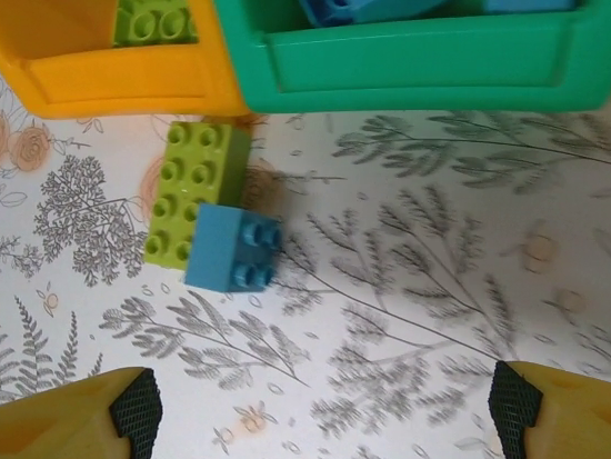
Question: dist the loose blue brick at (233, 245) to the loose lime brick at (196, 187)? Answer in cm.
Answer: ~3.6cm

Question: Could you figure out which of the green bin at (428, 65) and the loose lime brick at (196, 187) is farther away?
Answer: The loose lime brick

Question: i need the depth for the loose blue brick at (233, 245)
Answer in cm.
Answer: ~16.1cm

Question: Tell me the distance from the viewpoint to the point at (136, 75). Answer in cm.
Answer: ~17.8cm

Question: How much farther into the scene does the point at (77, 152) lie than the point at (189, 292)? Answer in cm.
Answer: ~3.7cm

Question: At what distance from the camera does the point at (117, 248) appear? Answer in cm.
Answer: ~22.1cm

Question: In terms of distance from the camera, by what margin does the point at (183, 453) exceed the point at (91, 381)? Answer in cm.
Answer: ~10.9cm

